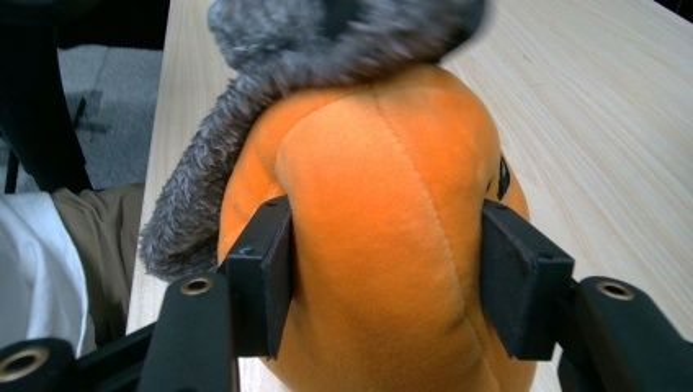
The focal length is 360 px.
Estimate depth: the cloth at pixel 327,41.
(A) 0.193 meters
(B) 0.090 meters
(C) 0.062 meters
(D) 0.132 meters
B
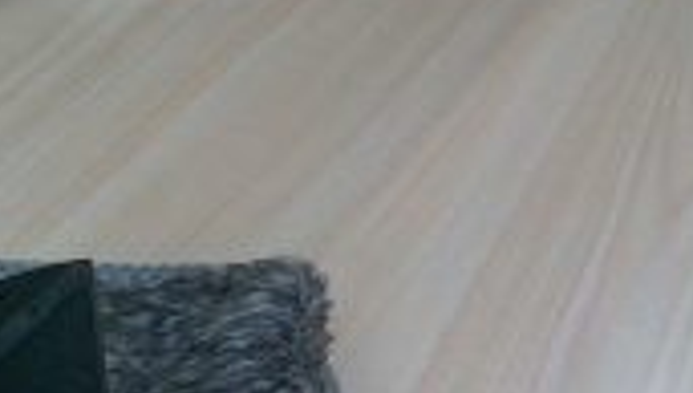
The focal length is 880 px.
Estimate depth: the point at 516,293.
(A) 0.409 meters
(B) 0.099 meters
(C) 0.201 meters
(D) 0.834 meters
C
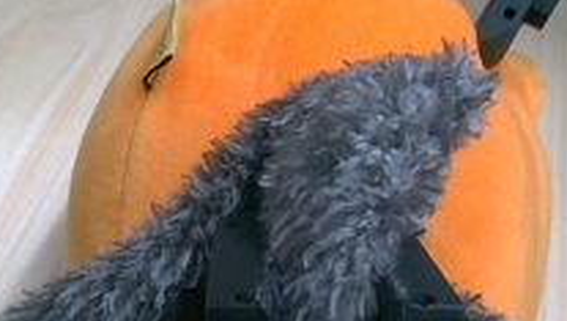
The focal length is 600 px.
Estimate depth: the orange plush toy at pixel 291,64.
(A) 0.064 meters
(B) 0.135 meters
B
